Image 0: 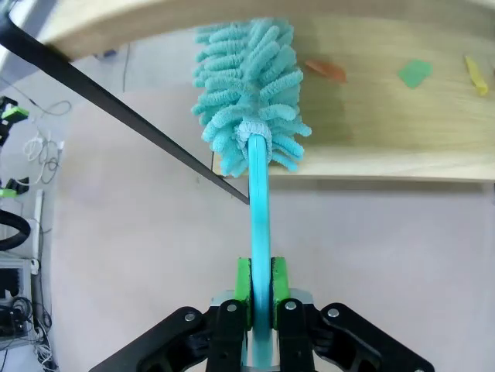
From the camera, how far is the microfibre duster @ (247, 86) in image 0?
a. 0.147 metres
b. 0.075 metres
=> a.
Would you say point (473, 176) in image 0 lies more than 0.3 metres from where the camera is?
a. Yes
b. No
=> b.
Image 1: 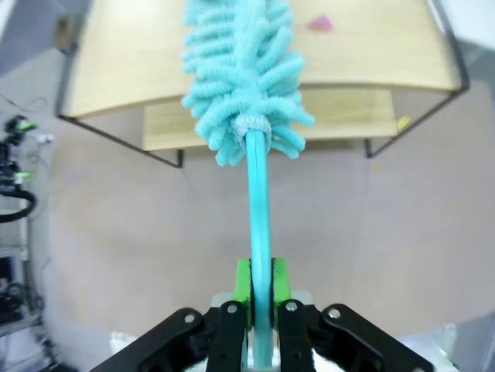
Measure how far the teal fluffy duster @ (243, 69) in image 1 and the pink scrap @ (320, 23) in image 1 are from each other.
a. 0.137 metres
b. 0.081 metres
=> a.
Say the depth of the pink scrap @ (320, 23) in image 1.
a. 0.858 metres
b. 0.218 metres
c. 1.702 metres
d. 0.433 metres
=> b.
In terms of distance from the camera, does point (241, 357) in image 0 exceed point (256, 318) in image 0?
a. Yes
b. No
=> b.
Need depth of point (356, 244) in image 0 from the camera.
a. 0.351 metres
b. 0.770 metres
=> a.
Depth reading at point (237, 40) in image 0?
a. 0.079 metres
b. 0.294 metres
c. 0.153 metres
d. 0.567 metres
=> c.
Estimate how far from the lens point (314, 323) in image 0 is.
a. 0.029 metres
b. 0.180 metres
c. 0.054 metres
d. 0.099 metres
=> d.
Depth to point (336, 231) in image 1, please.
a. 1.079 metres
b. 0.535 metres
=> b.
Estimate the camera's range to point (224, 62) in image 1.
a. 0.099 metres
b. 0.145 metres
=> b.
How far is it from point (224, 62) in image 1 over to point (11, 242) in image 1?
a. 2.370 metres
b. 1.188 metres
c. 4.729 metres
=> a.
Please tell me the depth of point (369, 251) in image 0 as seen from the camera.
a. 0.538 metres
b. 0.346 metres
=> b.
